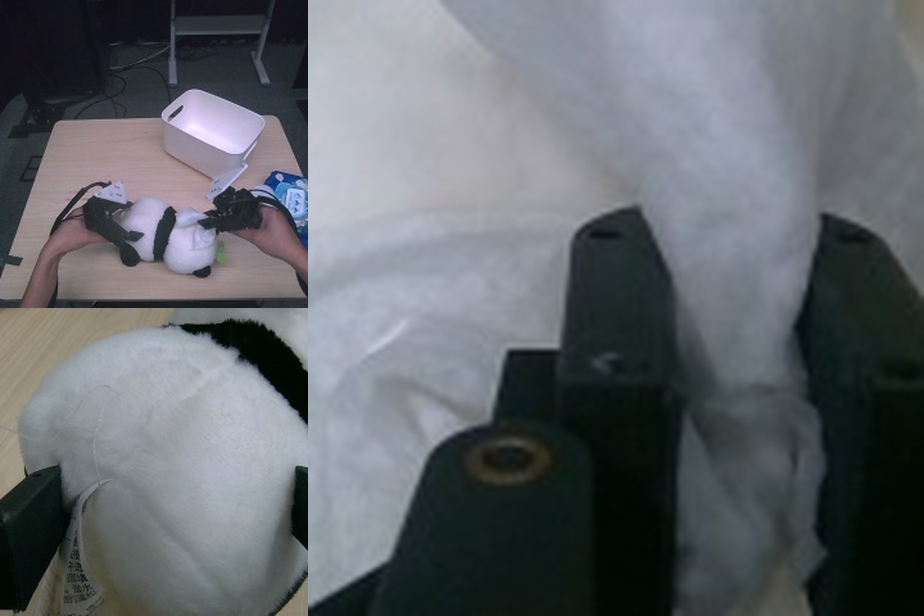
Depth of the surface at column 592, row 2 from the viewer? In cm, please. Number only.
Answer: 8.6
For my depth test, please say which of the surface at column 339, row 152 and the surface at column 538, row 400 is the farther object.
Answer: surface at column 339, row 152
Kindly provide the distance between the surface at column 339, row 152 and the surface at column 592, row 2. In cm, please. Number only.
Answer: 4.3
Is the distance from the camera to the surface at column 325, row 288 greater than the distance to the surface at column 621, row 351?
Answer: Yes
is the camera less than 5 centimetres away from the surface at column 529, row 497
Answer: No
